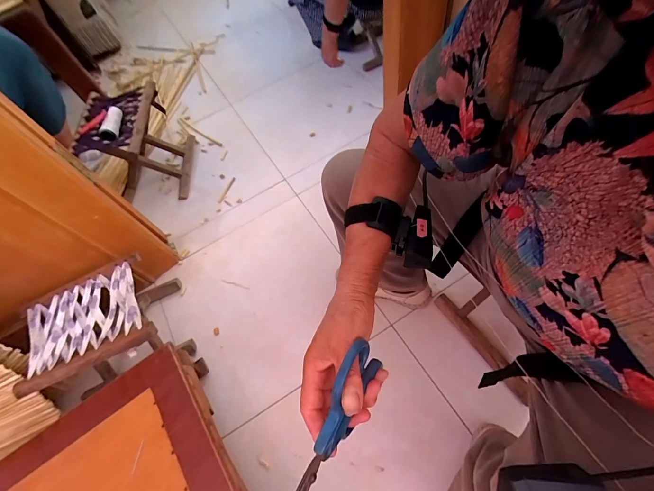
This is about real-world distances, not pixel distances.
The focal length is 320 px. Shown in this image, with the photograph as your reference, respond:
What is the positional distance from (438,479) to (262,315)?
51.7 centimetres

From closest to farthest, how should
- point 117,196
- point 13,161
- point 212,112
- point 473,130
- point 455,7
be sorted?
1. point 473,130
2. point 13,161
3. point 455,7
4. point 117,196
5. point 212,112

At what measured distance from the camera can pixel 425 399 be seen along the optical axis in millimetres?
701

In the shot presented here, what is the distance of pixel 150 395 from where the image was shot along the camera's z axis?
602 mm

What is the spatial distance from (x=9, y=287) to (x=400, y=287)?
822 mm

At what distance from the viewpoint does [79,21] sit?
132.7 centimetres

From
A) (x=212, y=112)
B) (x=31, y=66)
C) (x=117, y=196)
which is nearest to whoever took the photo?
(x=117, y=196)

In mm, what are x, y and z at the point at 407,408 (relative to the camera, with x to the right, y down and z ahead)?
(175, 355, 701)

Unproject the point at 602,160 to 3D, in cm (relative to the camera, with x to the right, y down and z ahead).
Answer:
(16.2, -5.0, 18.9)

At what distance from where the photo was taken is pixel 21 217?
60.3 centimetres

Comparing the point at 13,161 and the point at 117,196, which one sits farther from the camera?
the point at 117,196

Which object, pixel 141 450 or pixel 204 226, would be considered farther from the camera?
pixel 204 226

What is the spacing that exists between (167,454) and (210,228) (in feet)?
1.991

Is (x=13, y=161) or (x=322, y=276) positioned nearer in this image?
(x=13, y=161)

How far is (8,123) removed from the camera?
0.515 metres

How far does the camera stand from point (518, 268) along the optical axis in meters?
0.310

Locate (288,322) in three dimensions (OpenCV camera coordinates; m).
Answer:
(-0.099, 0.199, 0.824)

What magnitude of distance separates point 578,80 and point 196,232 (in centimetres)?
97.3

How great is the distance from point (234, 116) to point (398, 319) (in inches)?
36.40

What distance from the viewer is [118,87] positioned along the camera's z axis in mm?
1347

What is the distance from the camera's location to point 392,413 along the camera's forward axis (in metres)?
0.700

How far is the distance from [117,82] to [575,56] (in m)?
1.674

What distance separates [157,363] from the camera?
627 millimetres
